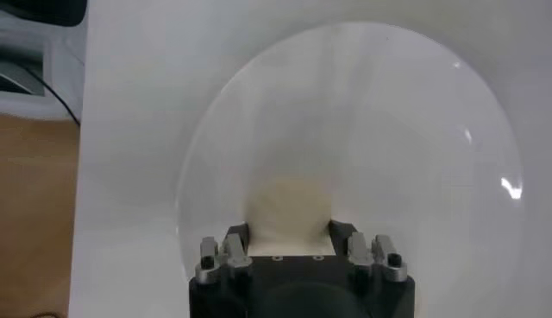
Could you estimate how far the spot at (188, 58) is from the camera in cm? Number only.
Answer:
23.3
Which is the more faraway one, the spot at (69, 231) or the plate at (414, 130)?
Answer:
spot at (69, 231)
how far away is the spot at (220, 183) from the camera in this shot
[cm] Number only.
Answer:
22.8
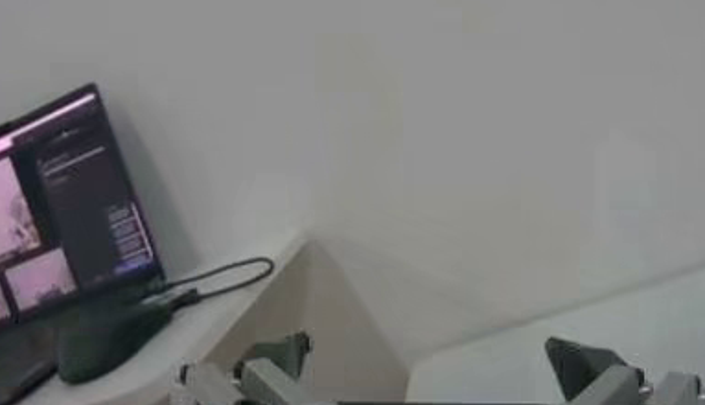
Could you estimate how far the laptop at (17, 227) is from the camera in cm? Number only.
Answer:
80.9
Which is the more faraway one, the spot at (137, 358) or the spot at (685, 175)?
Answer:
spot at (685, 175)
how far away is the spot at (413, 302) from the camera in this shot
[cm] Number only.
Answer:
74.5
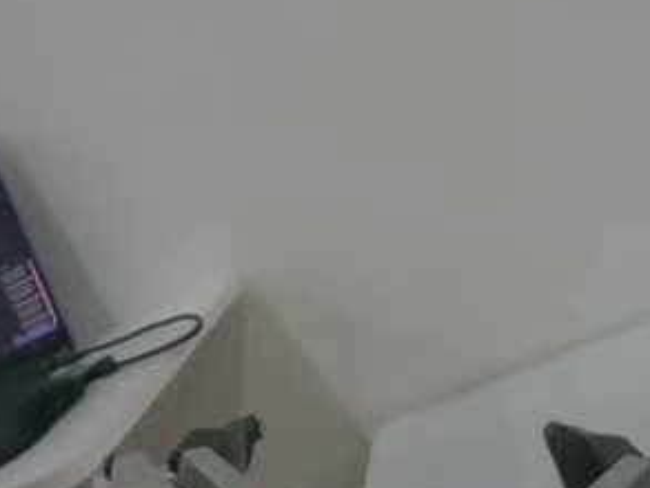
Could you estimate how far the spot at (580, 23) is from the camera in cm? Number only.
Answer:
63.2
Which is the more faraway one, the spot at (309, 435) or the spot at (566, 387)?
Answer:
spot at (309, 435)
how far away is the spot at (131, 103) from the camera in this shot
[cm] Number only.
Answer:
73.6
